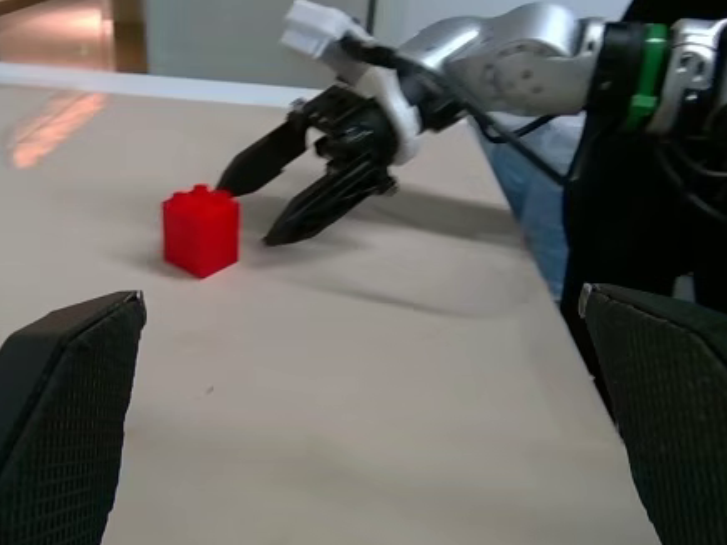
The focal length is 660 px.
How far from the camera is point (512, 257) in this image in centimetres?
41.1

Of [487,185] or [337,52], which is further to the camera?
[487,185]

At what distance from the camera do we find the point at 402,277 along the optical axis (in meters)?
0.37

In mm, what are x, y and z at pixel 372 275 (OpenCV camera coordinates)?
(5, 2, 372)

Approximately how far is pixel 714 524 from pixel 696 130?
35.5 cm

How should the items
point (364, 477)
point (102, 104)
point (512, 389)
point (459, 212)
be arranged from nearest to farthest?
point (364, 477)
point (512, 389)
point (459, 212)
point (102, 104)

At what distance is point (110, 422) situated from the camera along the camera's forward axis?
0.08 m

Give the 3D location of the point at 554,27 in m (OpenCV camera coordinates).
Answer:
(0.106, -0.137, 0.377)

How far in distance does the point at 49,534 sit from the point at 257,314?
0.865ft

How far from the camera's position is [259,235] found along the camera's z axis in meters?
0.40

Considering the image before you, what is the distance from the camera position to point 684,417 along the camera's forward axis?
7.9 cm

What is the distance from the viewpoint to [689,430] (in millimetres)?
79

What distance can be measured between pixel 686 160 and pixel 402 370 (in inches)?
9.09

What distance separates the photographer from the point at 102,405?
0.08 metres

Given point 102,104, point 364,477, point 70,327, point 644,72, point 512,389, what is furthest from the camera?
point 102,104

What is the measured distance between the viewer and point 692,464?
0.08 meters

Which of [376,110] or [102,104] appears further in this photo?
[102,104]

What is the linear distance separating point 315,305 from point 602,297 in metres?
0.25

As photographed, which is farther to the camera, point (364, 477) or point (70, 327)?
point (364, 477)

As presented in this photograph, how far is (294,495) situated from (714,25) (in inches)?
12.93

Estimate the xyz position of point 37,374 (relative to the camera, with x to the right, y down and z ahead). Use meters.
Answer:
(-0.035, 0.011, 0.067)

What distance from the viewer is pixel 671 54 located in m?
0.37

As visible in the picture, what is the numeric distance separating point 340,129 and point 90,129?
0.28 metres
